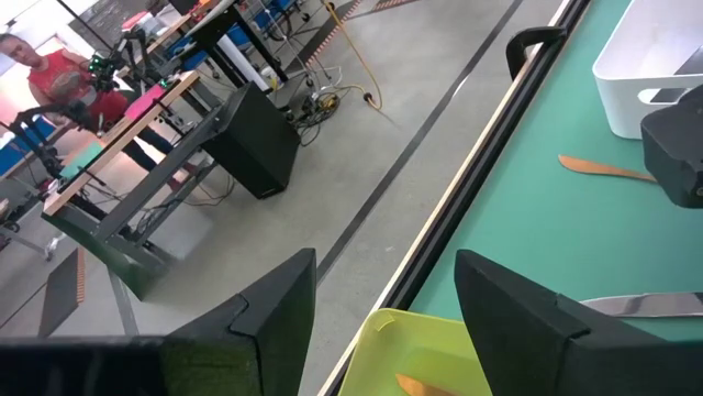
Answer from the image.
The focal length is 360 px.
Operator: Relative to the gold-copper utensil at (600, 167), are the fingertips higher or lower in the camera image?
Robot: Lower.
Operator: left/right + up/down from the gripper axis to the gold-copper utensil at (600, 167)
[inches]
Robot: Right 9.1 inches, down 1.3 inches.
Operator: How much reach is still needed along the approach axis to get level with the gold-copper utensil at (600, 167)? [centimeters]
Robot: 24.1 centimeters.
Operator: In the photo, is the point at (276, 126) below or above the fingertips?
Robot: Above.
